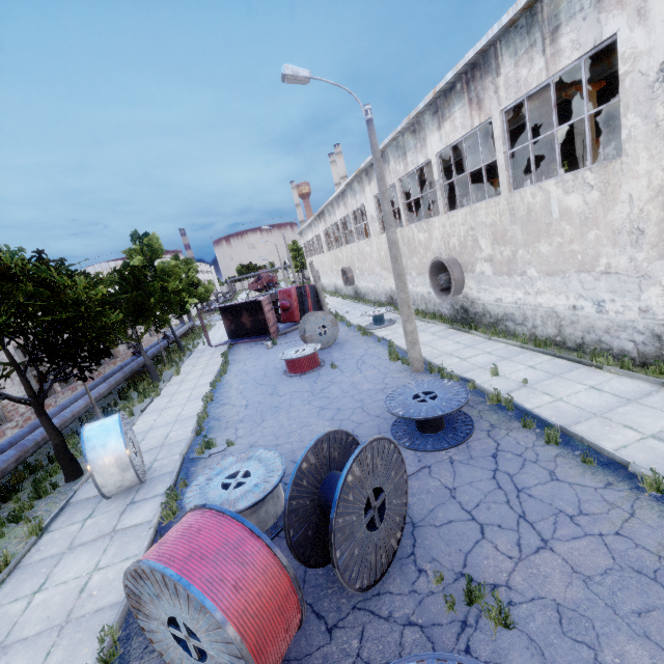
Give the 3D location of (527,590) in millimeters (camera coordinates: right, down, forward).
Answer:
(2568, 3399, 4359)

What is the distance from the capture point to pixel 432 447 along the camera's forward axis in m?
7.66

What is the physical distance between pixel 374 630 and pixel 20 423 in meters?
18.5

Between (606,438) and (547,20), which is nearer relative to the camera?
(606,438)

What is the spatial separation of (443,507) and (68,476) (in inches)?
440

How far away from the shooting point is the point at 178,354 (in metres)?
26.0

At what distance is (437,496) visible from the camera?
628 cm

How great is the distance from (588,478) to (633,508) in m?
0.76

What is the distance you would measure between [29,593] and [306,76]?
13912mm

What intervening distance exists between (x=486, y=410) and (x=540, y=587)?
471cm

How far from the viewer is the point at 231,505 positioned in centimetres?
605

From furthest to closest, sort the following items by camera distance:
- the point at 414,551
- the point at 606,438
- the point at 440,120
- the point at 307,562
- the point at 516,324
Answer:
the point at 440,120 → the point at 516,324 → the point at 606,438 → the point at 414,551 → the point at 307,562

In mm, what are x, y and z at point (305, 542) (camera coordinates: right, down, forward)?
(-393, 3117, 4926)

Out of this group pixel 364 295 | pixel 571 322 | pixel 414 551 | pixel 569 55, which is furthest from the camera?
pixel 364 295

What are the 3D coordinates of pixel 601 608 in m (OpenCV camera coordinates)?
(3.23, 3.32, 3.99)

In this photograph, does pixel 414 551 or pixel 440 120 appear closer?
pixel 414 551

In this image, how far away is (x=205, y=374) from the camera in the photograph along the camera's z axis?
19344 millimetres

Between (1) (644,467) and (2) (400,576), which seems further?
(1) (644,467)

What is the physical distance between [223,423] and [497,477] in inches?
353

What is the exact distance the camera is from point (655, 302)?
8148 millimetres

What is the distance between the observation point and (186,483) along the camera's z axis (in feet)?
28.2

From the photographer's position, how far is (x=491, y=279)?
13625 millimetres

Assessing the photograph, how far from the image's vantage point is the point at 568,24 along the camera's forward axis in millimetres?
8297
